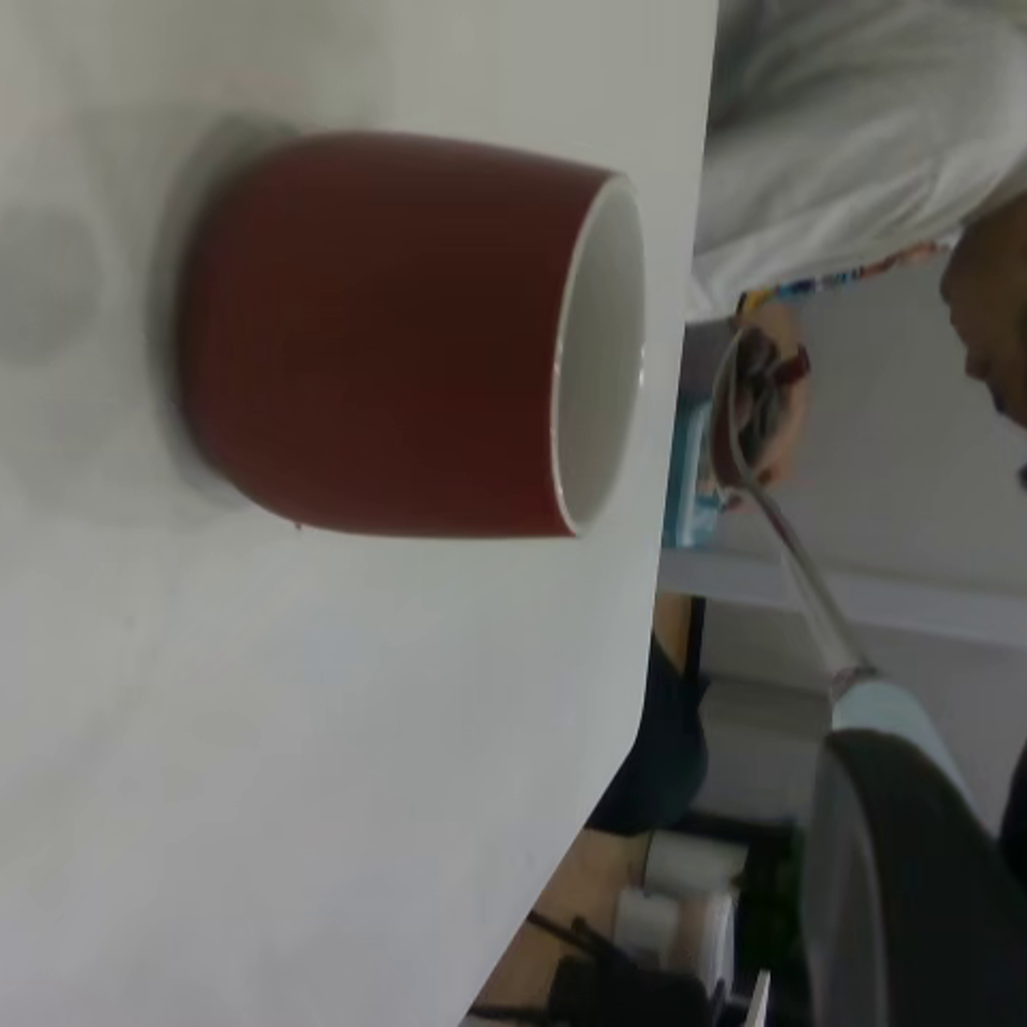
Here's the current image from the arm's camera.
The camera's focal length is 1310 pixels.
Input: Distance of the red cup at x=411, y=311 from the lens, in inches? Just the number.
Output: 10.1
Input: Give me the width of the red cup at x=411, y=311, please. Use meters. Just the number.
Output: 0.111
